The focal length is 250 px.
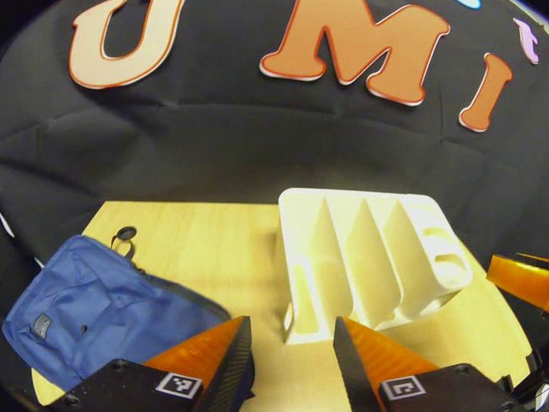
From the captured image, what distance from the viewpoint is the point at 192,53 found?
0.343 meters

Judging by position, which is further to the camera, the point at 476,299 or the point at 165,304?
the point at 476,299

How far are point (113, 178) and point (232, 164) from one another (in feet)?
1.133

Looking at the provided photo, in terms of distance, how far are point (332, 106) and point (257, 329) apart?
0.515 meters

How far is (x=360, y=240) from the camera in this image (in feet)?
1.521

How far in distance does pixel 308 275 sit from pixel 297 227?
12.3cm

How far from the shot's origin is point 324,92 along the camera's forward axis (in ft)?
1.415

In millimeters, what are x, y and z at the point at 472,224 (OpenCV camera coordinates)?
(850, 71, 775)

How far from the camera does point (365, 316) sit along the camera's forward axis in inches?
15.67

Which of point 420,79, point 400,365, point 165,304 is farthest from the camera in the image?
point 420,79

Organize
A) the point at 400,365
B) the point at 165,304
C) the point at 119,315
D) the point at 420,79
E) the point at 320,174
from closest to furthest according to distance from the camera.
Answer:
the point at 400,365 → the point at 119,315 → the point at 165,304 → the point at 420,79 → the point at 320,174

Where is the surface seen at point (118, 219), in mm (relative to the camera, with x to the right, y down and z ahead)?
(-446, 35, 581)

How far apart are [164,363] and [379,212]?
498 mm

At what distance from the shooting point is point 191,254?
1.679 ft

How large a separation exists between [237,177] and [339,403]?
592 mm

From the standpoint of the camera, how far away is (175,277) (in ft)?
1.478

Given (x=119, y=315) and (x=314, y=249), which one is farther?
(x=314, y=249)

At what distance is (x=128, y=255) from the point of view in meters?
0.479

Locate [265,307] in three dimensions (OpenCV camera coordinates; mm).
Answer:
(-19, 216, 415)

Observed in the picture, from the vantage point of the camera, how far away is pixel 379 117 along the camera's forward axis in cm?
47.7

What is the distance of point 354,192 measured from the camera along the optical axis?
0.458 metres

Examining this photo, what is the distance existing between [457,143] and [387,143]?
0.241m

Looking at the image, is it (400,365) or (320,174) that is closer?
(400,365)
